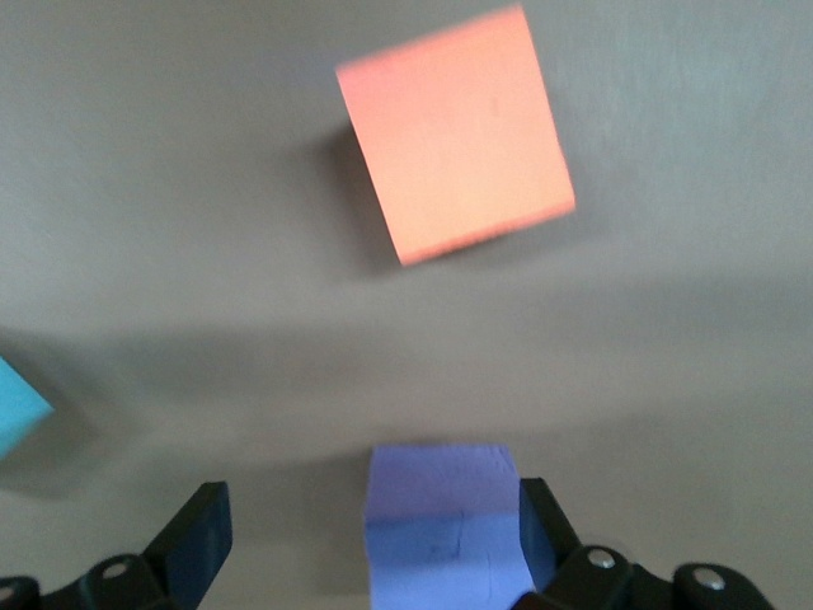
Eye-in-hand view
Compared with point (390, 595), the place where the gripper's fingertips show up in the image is higher.
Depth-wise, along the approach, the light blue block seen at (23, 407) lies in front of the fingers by 0.055 m.
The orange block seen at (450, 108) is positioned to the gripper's right.
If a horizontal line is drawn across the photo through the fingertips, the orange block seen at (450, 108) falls above it.
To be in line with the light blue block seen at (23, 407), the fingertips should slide 0.160 m to the left.
